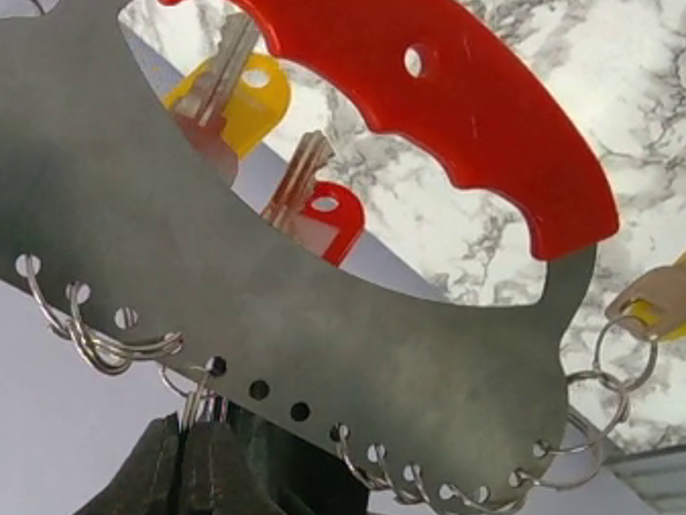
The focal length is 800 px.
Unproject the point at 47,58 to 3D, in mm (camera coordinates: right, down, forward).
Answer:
(-50, -34, 135)

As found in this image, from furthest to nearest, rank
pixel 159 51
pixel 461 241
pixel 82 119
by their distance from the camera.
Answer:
pixel 159 51 > pixel 461 241 > pixel 82 119

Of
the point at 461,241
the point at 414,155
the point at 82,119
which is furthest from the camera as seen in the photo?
the point at 461,241

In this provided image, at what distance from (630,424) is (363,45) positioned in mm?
624

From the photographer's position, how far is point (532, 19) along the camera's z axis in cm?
45.6

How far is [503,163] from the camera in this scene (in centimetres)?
17.3

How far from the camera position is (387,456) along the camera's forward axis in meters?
0.165

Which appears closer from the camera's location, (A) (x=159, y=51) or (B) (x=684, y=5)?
(B) (x=684, y=5)

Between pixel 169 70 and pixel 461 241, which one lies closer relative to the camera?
pixel 461 241

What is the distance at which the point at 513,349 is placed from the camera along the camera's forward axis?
17.5 centimetres

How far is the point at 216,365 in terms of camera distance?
0.154 meters

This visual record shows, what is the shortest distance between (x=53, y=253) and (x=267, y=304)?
0.042 m

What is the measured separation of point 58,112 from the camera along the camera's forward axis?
137 millimetres

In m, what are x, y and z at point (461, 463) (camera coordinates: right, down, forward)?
(0.025, 0.043, 0.170)

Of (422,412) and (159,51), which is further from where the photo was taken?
(159,51)

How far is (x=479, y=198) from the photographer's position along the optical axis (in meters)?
0.609

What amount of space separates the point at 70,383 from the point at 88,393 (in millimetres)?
20

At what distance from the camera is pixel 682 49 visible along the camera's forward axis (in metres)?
0.409

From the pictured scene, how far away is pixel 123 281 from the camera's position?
0.146 meters

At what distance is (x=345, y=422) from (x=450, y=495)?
0.095ft

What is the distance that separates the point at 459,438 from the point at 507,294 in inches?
20.76

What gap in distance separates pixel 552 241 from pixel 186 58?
0.647m

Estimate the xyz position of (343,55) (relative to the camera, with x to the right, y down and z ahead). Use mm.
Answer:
(-1, -38, 158)
